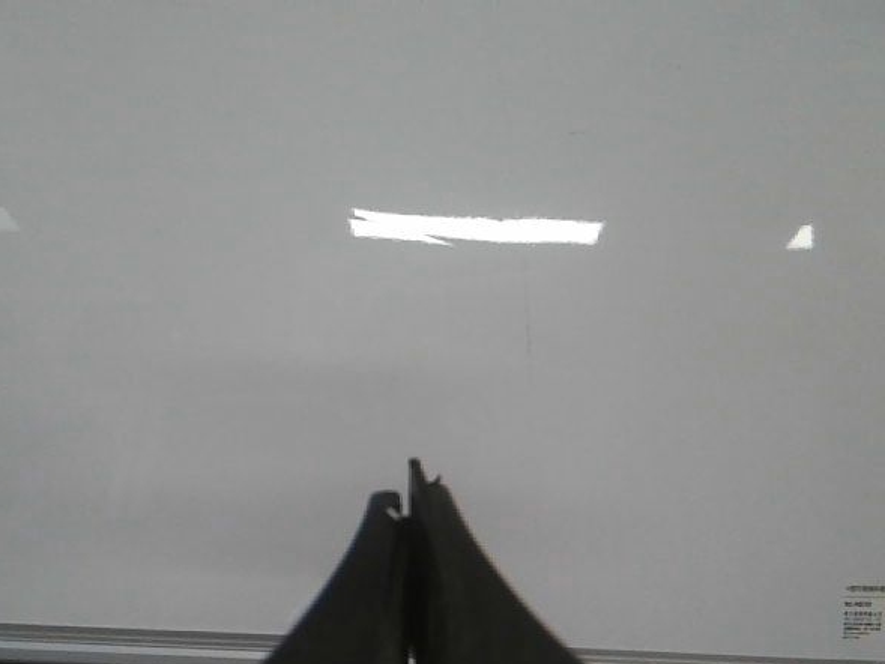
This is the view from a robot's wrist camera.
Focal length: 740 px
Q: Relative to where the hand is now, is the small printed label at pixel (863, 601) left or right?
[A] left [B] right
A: B
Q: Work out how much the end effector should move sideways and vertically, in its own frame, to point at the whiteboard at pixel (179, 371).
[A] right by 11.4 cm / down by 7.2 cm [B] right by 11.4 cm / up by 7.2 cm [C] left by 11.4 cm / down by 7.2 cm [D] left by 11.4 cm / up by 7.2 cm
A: C
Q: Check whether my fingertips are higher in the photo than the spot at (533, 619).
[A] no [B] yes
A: B
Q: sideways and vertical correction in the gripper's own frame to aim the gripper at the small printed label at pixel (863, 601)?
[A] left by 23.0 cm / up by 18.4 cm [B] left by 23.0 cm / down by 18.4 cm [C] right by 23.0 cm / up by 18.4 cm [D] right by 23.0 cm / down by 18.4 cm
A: D
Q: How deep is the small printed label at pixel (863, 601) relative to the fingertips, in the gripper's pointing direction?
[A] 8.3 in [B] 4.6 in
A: A
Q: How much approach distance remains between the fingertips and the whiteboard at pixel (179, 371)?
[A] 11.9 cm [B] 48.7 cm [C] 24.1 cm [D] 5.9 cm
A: C
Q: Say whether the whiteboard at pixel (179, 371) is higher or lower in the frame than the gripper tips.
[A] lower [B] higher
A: B
